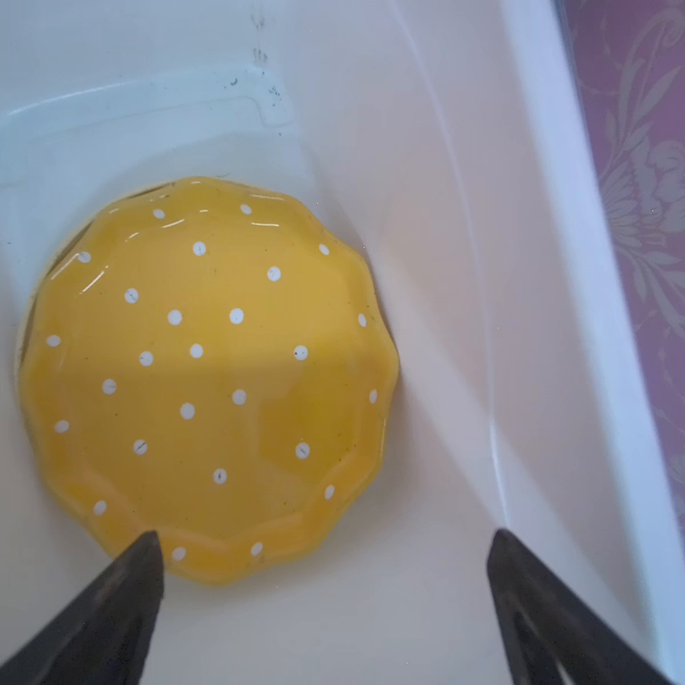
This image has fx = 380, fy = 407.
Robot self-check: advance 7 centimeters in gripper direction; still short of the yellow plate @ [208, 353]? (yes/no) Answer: yes
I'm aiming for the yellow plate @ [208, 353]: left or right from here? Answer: left
